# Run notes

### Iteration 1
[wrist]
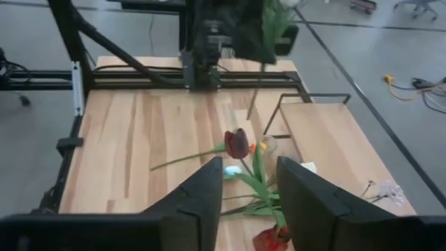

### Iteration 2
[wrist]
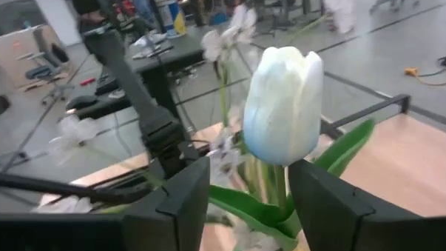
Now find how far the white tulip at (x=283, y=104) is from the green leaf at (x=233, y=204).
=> approx 0.07 m
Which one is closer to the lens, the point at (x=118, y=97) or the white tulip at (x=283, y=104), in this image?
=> Closer: the white tulip at (x=283, y=104)
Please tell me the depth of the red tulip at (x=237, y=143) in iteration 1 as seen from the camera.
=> The depth is 0.36 m.
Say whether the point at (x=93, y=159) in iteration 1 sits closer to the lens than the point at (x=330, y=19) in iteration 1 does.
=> Yes.
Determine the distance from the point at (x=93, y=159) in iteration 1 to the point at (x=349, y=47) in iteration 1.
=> About 3.20 m, straight-line.
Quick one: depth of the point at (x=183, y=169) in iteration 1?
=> Roughly 0.63 m.
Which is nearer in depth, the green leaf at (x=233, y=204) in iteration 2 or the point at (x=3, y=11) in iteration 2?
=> the green leaf at (x=233, y=204) in iteration 2
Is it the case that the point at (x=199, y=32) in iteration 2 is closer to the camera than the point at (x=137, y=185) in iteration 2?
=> No.
